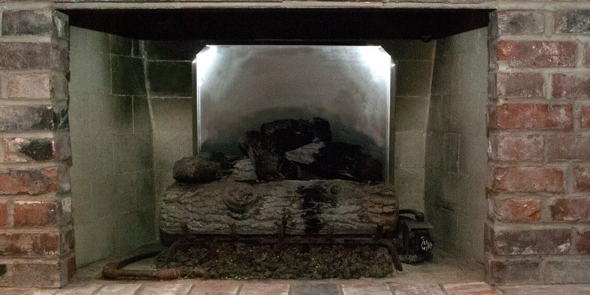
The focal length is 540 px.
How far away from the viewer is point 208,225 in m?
2.91

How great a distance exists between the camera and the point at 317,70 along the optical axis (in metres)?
3.28

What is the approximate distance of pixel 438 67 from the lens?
332 centimetres

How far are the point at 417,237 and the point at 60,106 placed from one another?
1932 millimetres

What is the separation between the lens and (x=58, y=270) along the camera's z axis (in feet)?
7.82

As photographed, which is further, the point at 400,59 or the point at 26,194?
the point at 400,59

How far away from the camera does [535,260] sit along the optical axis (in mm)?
2383

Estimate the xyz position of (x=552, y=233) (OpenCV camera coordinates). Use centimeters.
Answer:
(113, 38, 238)

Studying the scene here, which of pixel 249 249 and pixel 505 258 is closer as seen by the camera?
pixel 505 258

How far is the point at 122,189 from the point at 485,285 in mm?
2064

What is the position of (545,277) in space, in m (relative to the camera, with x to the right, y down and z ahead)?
(1.11, 0.58, 2.39)

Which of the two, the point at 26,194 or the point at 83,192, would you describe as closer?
the point at 26,194

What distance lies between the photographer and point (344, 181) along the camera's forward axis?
3016 millimetres

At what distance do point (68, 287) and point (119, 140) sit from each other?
1.00m

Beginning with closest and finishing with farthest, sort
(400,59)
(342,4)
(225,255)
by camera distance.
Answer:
(342,4) → (225,255) → (400,59)

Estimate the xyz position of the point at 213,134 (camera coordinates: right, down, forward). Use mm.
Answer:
(-506, -81, 3310)

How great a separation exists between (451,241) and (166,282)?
1644mm

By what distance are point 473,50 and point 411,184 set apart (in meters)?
0.99

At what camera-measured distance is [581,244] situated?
2.40 meters

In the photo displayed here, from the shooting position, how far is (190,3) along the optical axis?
230cm

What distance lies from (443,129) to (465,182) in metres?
0.39

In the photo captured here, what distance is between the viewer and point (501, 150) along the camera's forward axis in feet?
7.71

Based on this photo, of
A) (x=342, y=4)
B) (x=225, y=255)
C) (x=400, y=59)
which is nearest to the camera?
(x=342, y=4)
